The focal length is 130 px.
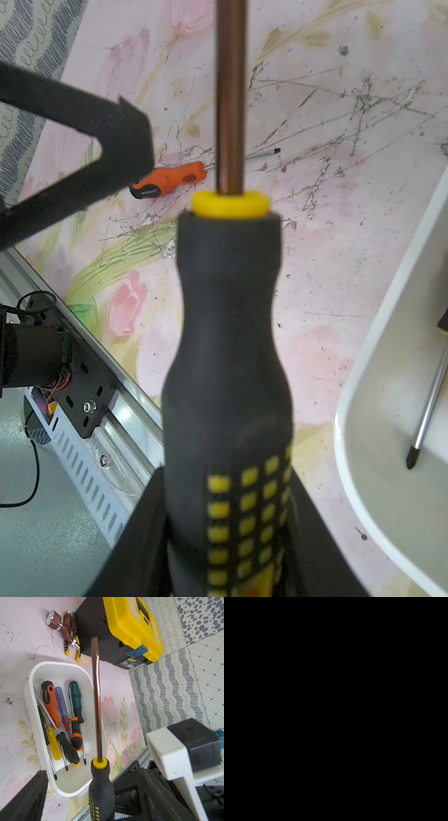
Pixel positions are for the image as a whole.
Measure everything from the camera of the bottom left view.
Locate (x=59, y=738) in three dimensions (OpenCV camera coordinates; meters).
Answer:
(-0.116, 0.061, 0.264)

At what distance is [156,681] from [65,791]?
648 mm

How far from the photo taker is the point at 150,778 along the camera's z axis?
8.9 centimetres

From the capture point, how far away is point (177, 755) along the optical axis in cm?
10.5

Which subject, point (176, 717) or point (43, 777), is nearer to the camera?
point (43, 777)

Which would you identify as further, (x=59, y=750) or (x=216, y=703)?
(x=216, y=703)

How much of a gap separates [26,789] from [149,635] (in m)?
0.474

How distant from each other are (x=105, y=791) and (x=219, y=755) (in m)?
0.097

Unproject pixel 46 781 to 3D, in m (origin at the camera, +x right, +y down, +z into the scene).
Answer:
(-0.050, 0.052, 0.091)

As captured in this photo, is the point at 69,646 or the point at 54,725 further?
the point at 69,646

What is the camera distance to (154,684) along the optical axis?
0.722 meters

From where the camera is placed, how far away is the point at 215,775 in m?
0.113

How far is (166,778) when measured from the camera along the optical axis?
11.4 centimetres

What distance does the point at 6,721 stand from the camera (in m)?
0.207

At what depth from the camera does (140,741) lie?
65.1cm

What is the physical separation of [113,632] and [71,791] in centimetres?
35.1

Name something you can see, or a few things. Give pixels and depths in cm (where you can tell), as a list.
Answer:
- screwdriver (97, 705)
- storage box (59, 664): 25.0 cm

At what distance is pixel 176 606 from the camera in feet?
2.066
